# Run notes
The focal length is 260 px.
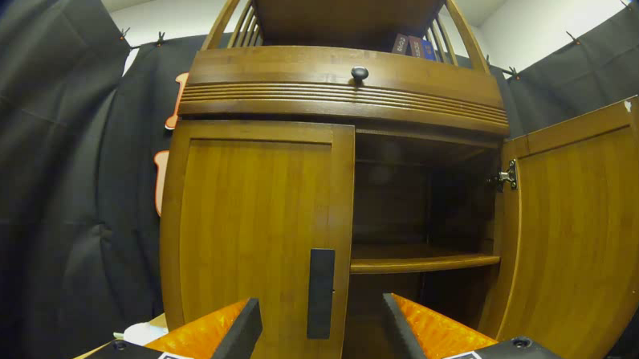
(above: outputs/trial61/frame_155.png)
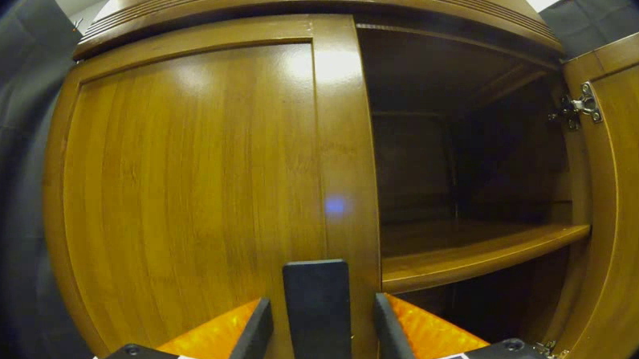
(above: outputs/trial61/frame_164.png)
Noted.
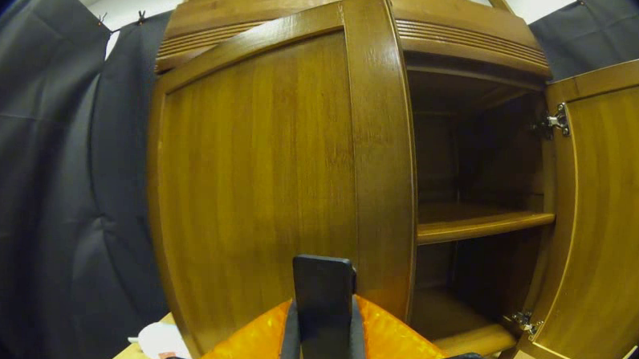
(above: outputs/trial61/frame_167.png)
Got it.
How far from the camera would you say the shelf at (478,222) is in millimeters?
291 mm
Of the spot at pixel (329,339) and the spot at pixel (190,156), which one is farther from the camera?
the spot at pixel (190,156)
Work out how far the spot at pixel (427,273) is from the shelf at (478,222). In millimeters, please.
406 mm
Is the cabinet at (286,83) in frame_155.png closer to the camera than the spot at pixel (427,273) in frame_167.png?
yes
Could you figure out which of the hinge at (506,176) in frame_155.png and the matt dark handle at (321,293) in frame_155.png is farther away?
the hinge
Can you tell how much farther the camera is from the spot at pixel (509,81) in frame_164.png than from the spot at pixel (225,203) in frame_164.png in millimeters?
95 mm
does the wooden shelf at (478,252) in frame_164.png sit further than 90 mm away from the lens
yes
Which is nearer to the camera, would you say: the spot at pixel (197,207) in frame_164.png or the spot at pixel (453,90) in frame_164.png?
the spot at pixel (197,207) in frame_164.png
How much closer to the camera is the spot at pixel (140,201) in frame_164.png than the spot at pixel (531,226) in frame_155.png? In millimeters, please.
132 mm
